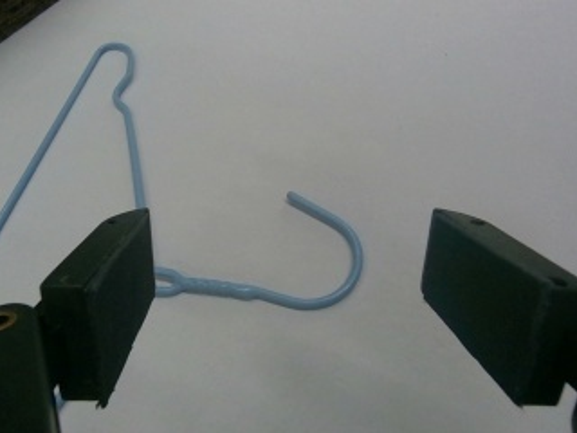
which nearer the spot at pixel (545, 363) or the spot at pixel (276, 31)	spot at pixel (545, 363)
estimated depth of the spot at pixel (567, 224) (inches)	7.3
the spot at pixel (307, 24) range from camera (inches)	11.5
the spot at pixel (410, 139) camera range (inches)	8.7
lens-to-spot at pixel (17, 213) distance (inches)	8.4
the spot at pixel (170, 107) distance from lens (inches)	10.0
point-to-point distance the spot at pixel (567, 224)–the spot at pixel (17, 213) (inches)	11.1
